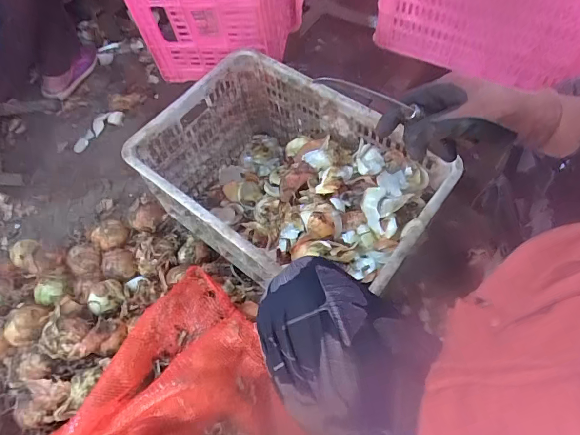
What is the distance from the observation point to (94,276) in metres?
0.820

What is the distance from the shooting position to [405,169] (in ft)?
2.284

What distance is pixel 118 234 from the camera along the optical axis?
2.844 ft

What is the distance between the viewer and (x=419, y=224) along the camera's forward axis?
0.574m

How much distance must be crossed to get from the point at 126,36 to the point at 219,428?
1.272m

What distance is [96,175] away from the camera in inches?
40.15

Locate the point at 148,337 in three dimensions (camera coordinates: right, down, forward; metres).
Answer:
(-0.252, 0.213, 0.678)

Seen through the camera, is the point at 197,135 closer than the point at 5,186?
Yes

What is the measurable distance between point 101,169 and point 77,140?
137mm

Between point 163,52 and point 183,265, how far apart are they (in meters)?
0.518

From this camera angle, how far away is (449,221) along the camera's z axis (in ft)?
2.748

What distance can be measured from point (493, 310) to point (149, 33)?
0.916m

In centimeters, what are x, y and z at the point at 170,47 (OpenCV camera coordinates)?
(-28.1, -40.0, 90.6)

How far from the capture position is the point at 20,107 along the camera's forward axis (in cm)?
110.0

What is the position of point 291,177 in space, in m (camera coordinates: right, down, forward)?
(0.004, -0.075, 0.714)

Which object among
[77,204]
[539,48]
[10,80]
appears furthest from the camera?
[10,80]

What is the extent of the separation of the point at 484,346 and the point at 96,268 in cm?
80.5

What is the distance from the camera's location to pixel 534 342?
22.8 centimetres

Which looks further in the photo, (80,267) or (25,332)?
(80,267)

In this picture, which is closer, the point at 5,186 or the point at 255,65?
the point at 255,65

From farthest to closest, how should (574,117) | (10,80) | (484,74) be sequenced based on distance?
(10,80), (484,74), (574,117)

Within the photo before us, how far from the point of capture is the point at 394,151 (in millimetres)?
703

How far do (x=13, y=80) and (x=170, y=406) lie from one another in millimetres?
1014
